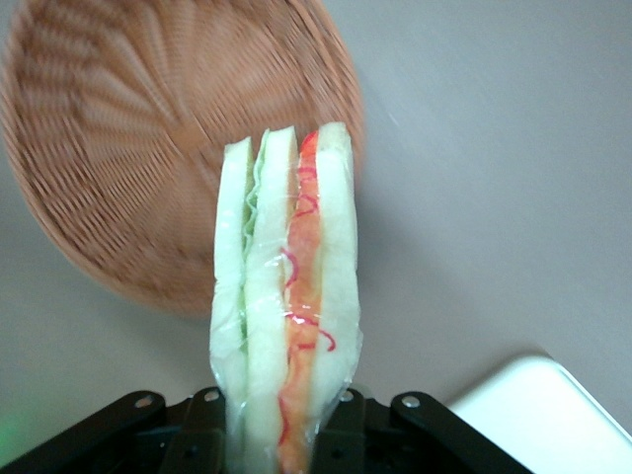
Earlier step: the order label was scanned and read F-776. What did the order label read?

The order label read F-776.

What depth does the camera see pixel (x=204, y=40) at (mm)? Leave out the unit.

312

Pixel (x=575, y=366) — depth (mm)? Leave out the unit.

358

quick q: the sandwich at (x=285, y=305) under 50 mm from the cam?

No

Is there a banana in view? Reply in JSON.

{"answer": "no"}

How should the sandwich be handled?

Grip it gently so the soft bread and filling don't get squashed.

Tell me the distance from the viewpoint to pixel (x=409, y=347). (in mm) Leave out the unit.

374

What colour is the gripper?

Black

